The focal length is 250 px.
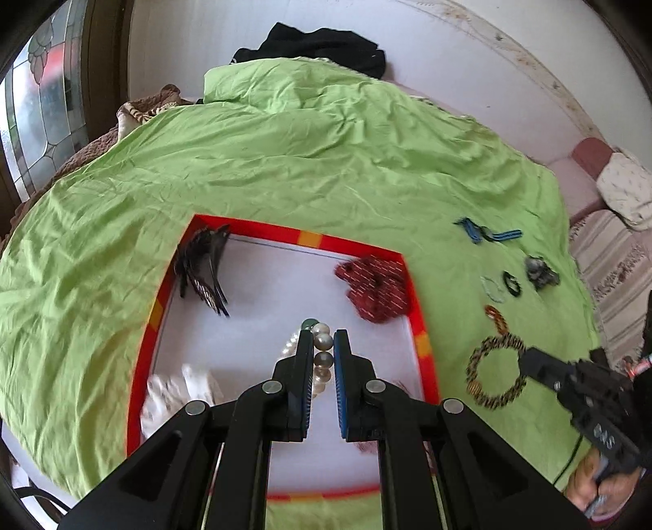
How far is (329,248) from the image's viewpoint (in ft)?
0.985

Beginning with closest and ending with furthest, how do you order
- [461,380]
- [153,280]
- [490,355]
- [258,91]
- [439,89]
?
[153,280] < [461,380] < [490,355] < [258,91] < [439,89]

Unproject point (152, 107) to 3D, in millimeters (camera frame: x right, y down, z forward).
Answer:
(-433, -415, 415)

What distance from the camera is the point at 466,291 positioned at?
0.343m

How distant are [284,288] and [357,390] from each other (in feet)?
0.609

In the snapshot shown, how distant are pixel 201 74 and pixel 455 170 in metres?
0.909

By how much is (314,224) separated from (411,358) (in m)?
0.211

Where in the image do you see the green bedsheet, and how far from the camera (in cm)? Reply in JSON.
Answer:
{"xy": [327, 163], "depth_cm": 44.8}

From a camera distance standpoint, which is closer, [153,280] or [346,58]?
[153,280]

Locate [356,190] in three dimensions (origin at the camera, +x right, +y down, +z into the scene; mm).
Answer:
(57, -142, 418)

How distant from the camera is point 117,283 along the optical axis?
0.643 feet

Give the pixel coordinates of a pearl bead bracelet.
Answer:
[322,342]

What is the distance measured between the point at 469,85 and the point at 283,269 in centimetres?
86.4

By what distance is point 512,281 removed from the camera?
0.407 m

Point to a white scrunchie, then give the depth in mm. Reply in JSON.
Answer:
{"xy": [179, 391], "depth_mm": 145}

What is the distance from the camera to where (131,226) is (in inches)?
9.07

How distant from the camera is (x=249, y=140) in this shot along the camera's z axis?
391 mm

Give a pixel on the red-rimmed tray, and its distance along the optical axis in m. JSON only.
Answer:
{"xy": [414, 302], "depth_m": 0.270}

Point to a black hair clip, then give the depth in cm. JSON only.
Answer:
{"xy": [205, 268], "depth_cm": 21.9}

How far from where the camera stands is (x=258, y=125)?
397mm

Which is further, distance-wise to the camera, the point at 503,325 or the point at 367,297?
the point at 503,325

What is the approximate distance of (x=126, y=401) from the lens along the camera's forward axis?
0.452ft
